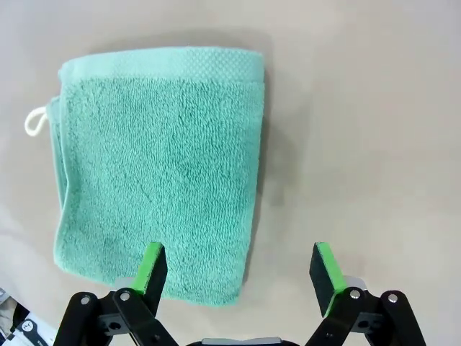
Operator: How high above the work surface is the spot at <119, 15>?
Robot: about 0.0 inches
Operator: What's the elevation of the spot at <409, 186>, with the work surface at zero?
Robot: about 0.0 inches
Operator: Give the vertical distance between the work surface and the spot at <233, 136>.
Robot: about 1.0 inches
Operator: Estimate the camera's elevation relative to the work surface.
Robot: about 6.7 inches
